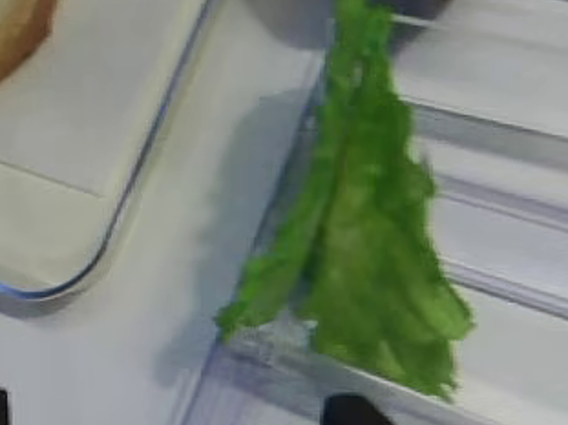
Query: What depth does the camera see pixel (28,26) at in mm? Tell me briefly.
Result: Pixel (28,26) sits 352 mm from the camera.
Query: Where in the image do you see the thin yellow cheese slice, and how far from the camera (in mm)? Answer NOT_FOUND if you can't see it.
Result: NOT_FOUND
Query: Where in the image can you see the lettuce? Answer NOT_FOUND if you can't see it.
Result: (364,208)
